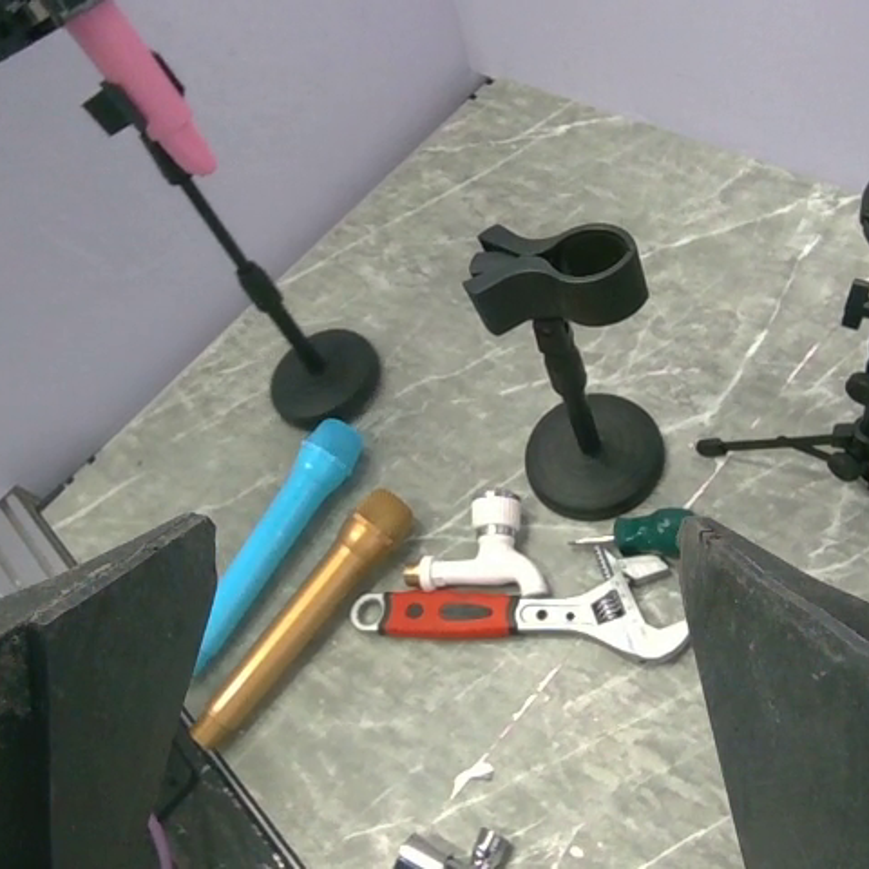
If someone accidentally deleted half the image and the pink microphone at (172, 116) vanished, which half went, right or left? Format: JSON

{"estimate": "left"}

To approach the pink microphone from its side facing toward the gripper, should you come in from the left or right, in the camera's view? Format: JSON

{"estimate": "right"}

